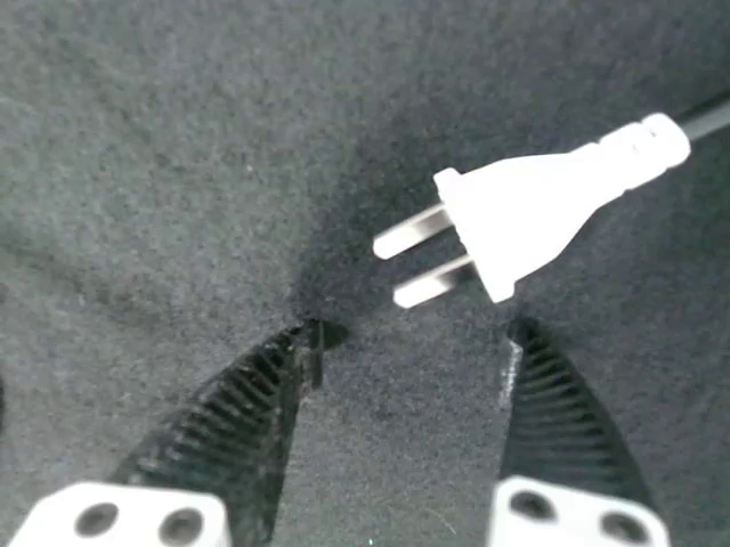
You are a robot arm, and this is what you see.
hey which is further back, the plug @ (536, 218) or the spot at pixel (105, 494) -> As for the plug @ (536, 218) and the spot at pixel (105, 494), the farther away is the plug @ (536, 218).
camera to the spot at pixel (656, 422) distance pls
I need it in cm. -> The distance between the camera and the spot at pixel (656, 422) comes out to 13.2 centimeters.
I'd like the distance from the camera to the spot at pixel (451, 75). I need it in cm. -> The spot at pixel (451, 75) sits 8.9 centimeters from the camera.
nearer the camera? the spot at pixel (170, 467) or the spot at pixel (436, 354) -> Looking at the spot at pixel (170, 467) and the spot at pixel (436, 354), the camera sits closer to the spot at pixel (170, 467).
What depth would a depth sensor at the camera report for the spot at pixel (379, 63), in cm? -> The camera is separated from the spot at pixel (379, 63) by 8.8 centimeters.
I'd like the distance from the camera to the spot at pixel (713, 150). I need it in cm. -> From the viewpoint of this photo, the spot at pixel (713, 150) is 9.6 centimeters away.
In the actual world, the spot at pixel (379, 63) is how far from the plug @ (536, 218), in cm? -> The spot at pixel (379, 63) and the plug @ (536, 218) are 4.0 centimeters apart.
